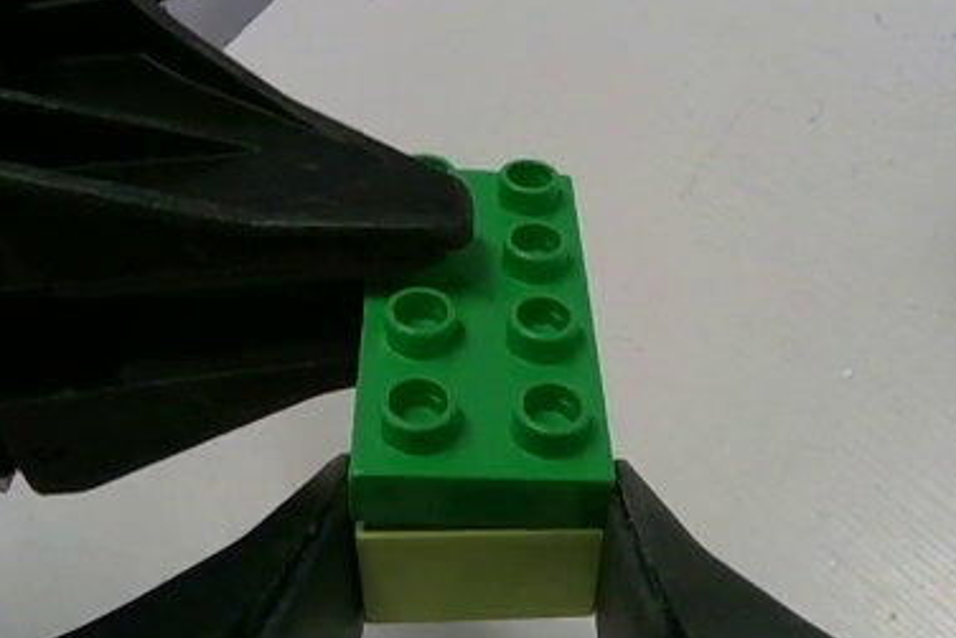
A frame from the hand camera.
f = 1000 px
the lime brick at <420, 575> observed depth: 5 inches
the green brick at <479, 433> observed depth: 5 inches
